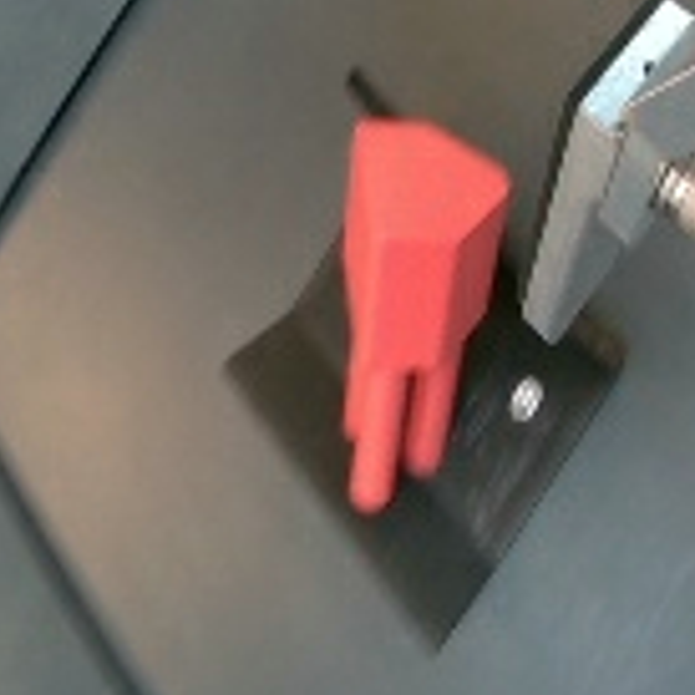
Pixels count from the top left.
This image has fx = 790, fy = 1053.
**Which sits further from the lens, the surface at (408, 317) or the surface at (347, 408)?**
surface at (347, 408)

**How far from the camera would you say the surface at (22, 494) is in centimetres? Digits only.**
39.8

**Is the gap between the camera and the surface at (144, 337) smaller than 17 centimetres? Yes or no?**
No.

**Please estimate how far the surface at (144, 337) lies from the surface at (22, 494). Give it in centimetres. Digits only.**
8.8

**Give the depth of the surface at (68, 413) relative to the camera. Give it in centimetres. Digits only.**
39.4

